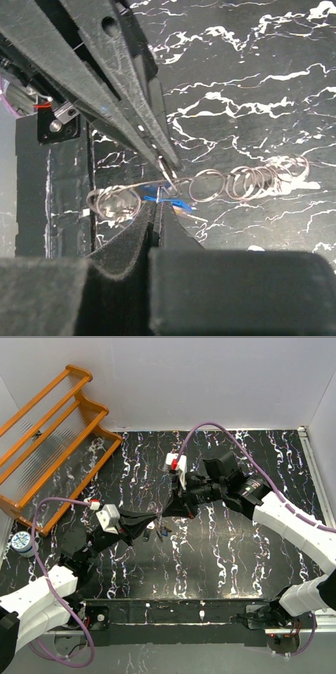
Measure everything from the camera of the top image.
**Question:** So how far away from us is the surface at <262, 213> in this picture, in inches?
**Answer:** 14.5 inches

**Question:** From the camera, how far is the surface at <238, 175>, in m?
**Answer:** 0.388 meters

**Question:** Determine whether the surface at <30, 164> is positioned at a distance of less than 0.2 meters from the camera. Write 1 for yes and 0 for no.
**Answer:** 0

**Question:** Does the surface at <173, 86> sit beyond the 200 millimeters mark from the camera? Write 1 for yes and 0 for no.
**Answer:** 1

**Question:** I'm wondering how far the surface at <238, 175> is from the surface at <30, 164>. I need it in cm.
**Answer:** 31.3 centimeters

